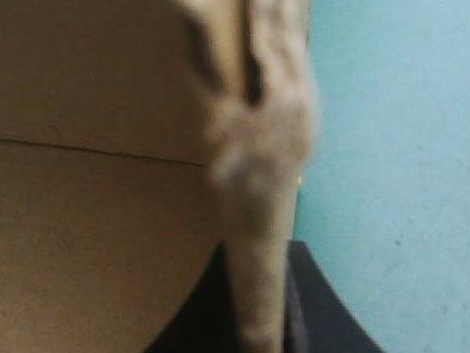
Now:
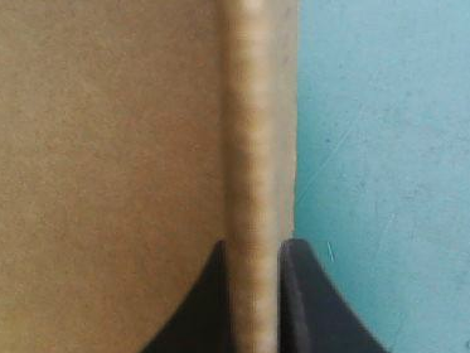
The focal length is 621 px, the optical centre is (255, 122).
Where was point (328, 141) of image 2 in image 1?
[395, 243]
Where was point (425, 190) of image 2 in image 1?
out of view
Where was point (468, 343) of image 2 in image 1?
out of view
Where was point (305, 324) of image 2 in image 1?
on the gripper
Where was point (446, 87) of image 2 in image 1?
out of view
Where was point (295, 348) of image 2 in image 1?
on the gripper
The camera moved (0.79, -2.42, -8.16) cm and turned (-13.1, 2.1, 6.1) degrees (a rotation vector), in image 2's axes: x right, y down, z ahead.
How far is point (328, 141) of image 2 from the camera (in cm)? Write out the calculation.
Same point in image 1: (395, 243)
Lens distortion: small
With the camera's turn undone = (395, 243) rotated by (13.1, -2.1, -6.1) degrees = (374, 85)
Parallax in y = 85 - 141 = -56 px
Pixels from centre = 85 - 122 = -37 px
Depth = (focal length * move down - pixels from centre * move ahead) / parallax = (621 * (-2.42) - (-37) * (-8.16)) / (-56) = (-1502.82 - 301.92) / (-56) = -1804.74 / (-56) = 32.2 cm
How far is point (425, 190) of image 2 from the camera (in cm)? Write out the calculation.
Same point in image 1: out of view, so can't triangulate
Depth by eye: about 31.2 cm
